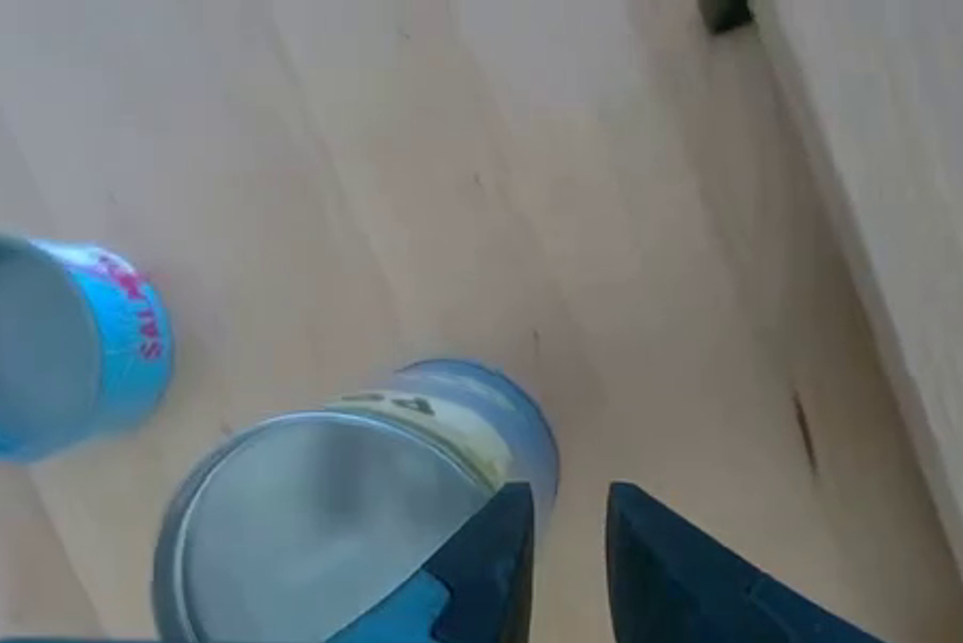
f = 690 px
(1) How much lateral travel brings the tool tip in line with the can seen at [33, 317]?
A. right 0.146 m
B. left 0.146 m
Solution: B
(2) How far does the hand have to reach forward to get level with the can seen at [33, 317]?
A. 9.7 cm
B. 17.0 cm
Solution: A
